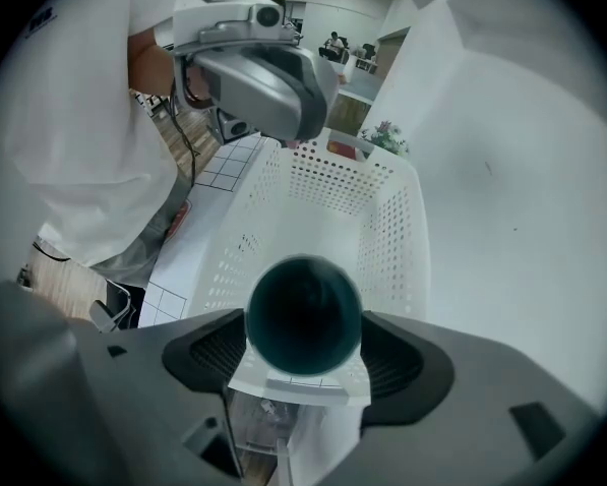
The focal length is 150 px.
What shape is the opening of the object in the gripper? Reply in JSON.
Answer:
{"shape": "round"}
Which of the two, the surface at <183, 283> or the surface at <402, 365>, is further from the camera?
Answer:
surface at <183, 283>
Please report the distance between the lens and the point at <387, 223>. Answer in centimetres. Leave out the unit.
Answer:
28.5
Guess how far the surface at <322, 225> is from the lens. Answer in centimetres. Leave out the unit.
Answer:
40.1
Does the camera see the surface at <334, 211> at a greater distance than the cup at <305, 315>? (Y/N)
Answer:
Y
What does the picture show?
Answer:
A gripper holds a dark teal, round, hollow object over a white plastic basket with holes in its sides, while a person in a white top stands at the left with another gripper device.
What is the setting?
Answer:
An indoor room
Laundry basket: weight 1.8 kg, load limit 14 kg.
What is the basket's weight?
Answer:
The basket weighs 1.8 kg.
